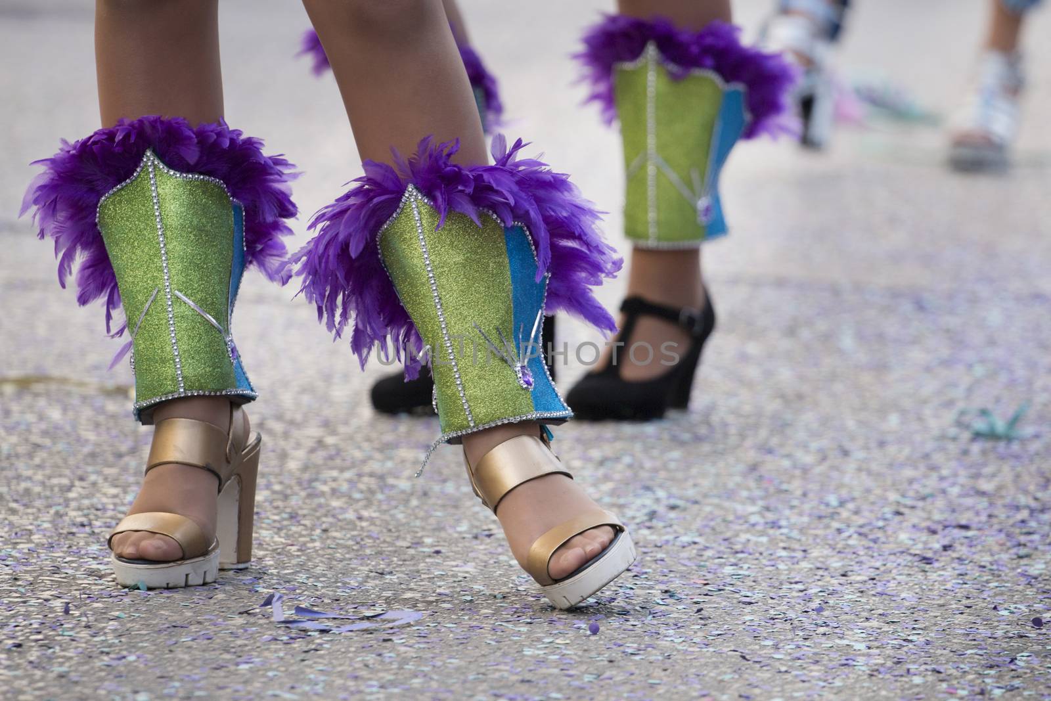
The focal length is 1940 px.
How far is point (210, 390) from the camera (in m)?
1.628
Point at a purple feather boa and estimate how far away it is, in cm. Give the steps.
Pixel: (462, 191)
Endpoints: (299, 267), (598, 213)
Span in the image = sqrt((598 - 299)**2 + (267 - 213)**2) = 304 px
Physical span ~ 25.5 cm
Distance from the camera = focal length * physical span / span in the image = 1940 * 25.5 / 304 = 162.7 cm
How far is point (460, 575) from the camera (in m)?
1.658
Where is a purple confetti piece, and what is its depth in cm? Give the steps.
Pixel: (320, 614)
Endpoints: (293, 611), (360, 617)
Span in the image = sqrt((360 - 293)**2 + (617 - 611)**2) = 67 px
Physical span ~ 5.3 cm
Distance from the camera = focal length * physical span / span in the image = 1940 * 5.3 / 67 = 153.5 cm
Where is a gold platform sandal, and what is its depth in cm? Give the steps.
Pixel: (183, 530)
Endpoints: (166, 587), (236, 408)
Span in the image = sqrt((236 - 166)**2 + (587 - 408)**2) = 192 px
Physical span ~ 16.0 cm
Distance from the camera = focal length * physical span / span in the image = 1940 * 16.0 / 192 = 161.7 cm
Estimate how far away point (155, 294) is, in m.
1.625
